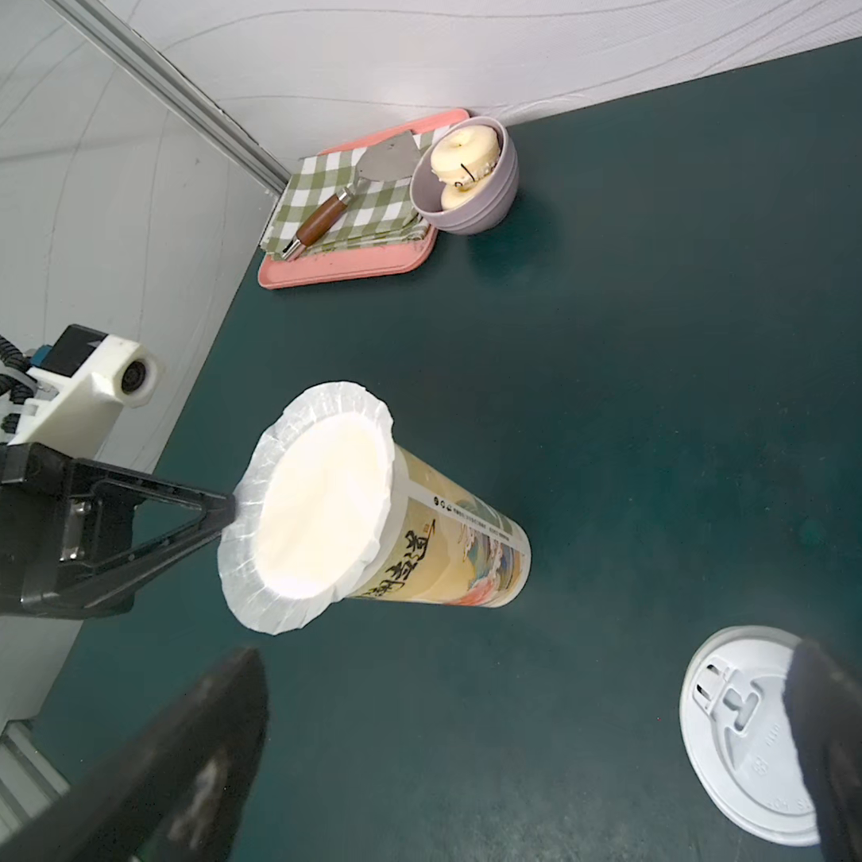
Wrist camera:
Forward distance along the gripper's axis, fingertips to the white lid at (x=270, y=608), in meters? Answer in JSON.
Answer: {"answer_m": 0.112}
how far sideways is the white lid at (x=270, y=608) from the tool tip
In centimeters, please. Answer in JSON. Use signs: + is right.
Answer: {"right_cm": -11.0}
